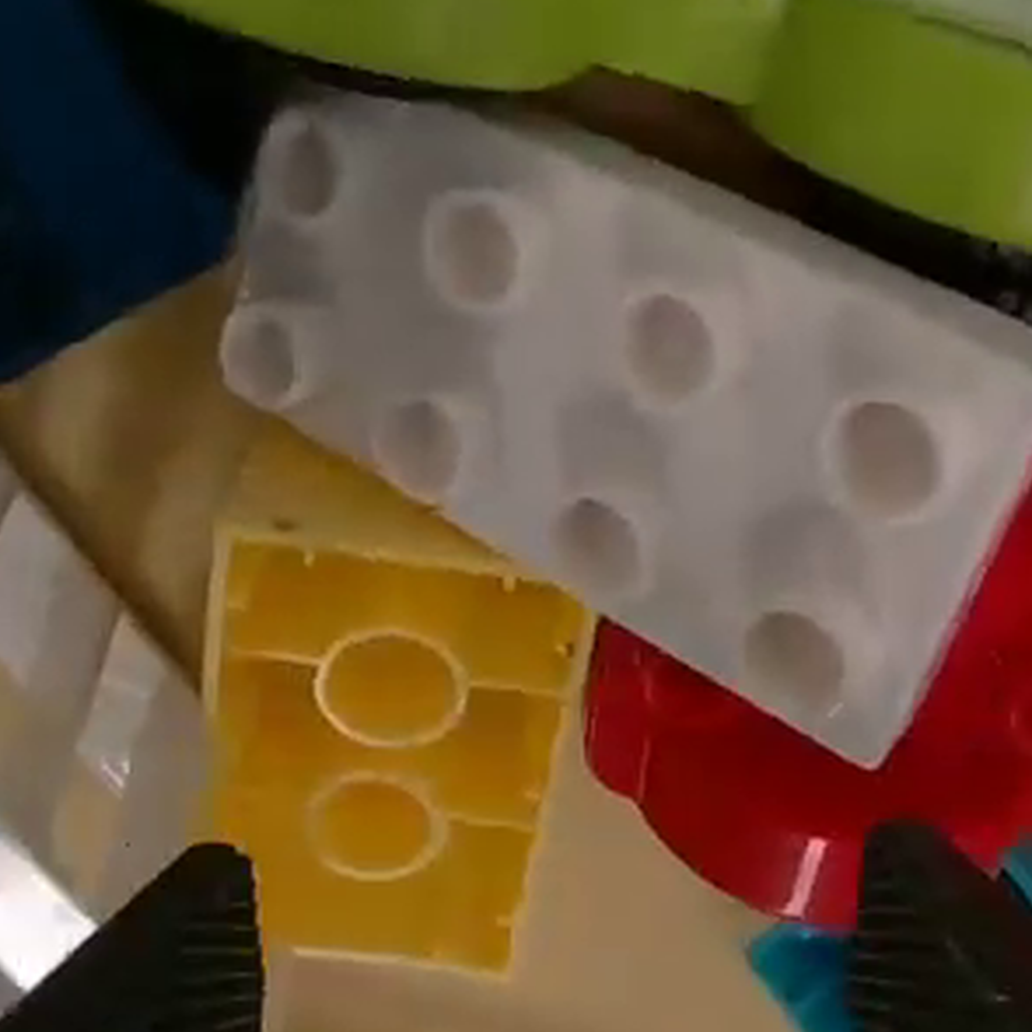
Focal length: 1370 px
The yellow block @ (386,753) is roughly 1.3in across.
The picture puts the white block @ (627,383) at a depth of 3.9in.
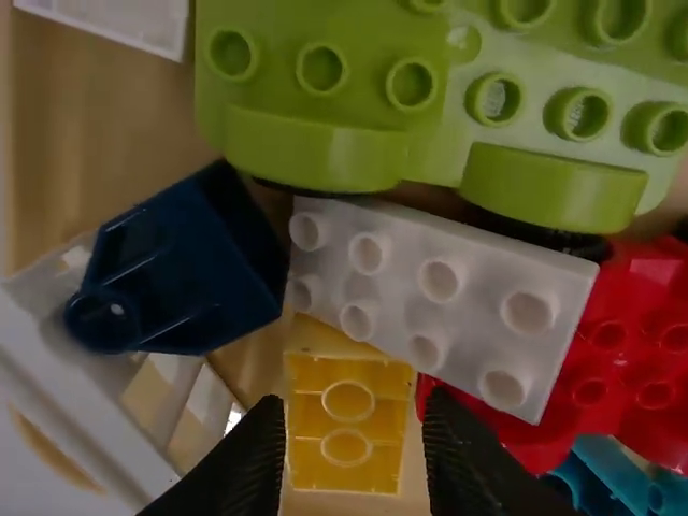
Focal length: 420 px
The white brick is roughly 1.2in across.
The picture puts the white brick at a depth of 3.2in.
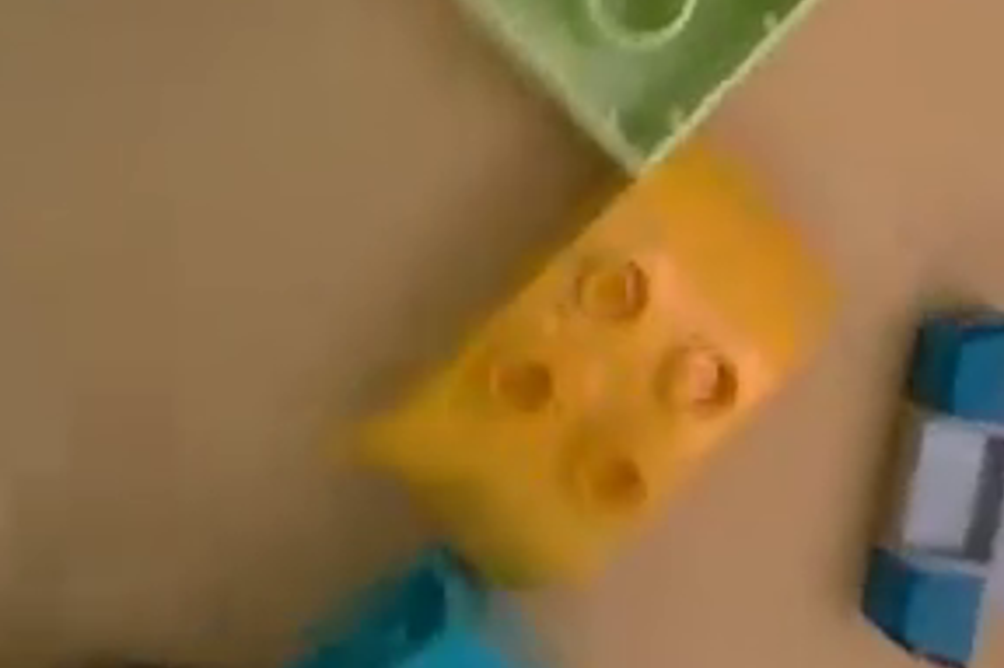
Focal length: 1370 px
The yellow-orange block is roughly 1.3in across.
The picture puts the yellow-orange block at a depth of 6.8in.
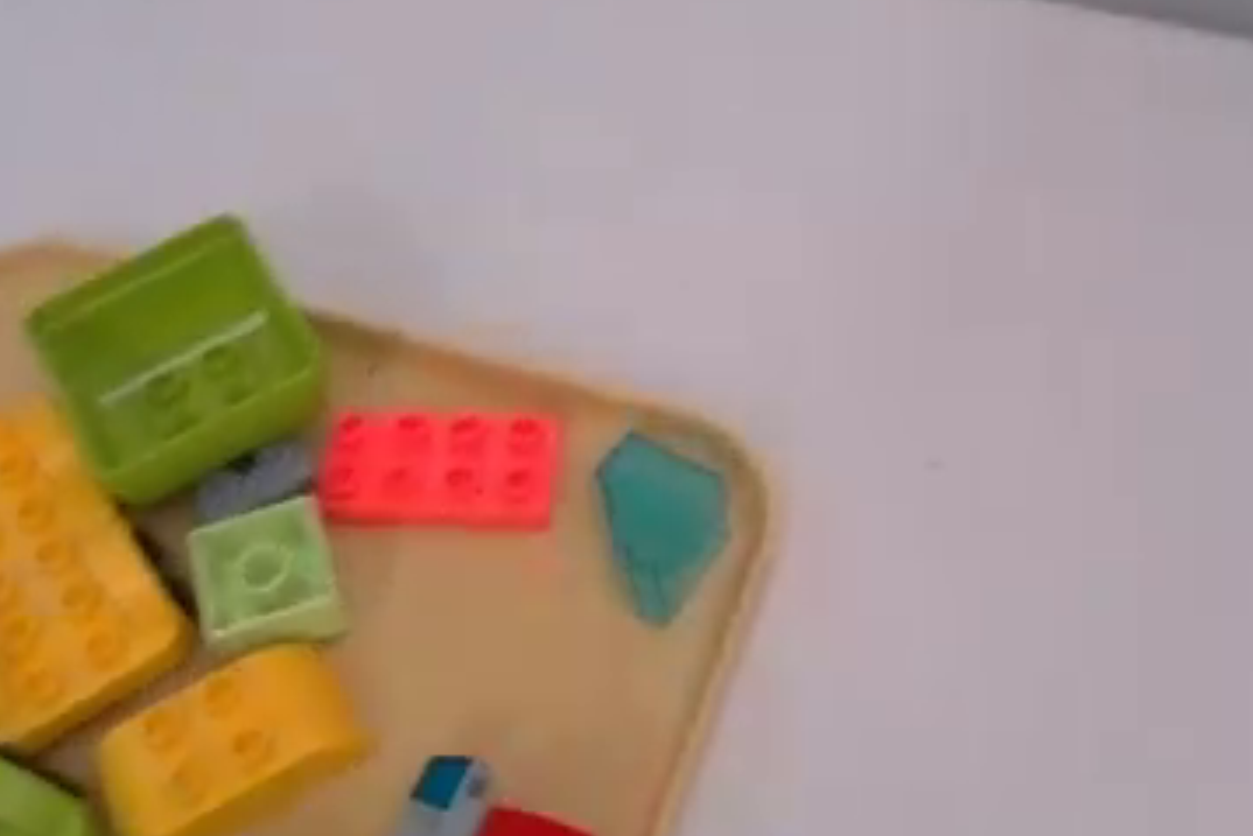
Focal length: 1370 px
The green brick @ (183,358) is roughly 2.7in across.
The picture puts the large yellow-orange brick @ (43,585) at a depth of 13.7in.
